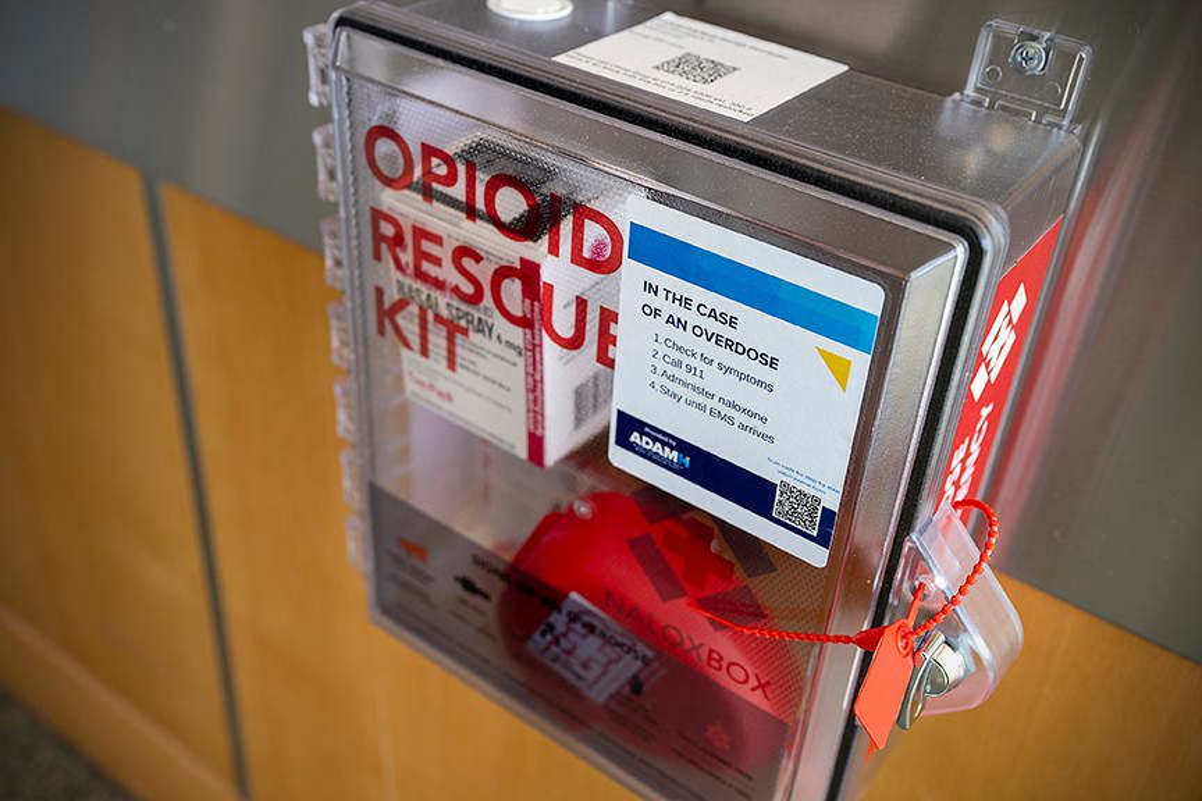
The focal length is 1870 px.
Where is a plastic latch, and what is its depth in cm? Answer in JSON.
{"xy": [971, 618], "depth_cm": 62.4}
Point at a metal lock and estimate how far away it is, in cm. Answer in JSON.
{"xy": [932, 676], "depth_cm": 62.6}
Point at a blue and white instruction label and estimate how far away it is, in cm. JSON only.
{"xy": [740, 376], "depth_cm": 61.1}
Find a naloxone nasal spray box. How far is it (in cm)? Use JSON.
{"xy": [502, 294], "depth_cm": 66.3}
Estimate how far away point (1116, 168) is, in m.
0.600
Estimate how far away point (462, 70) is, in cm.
62.9
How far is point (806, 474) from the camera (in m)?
0.614
